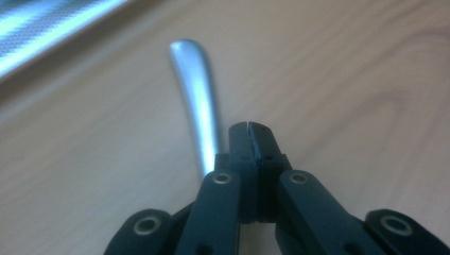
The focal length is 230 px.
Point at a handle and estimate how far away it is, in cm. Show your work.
Position in the image: (193, 89)
Opposite edges: (187, 109), (214, 102)
Size in pixels = sqrt((214 - 187)**2 + (109 - 102)**2) = 28 px
Actual size ~ 1.4 cm
Distance = focal length * actual size / size in pixels = 230 * 1.4 / 28 = 11.5 cm
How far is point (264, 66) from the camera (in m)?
0.133
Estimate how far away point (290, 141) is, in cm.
12.0
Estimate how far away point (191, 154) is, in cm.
11.3
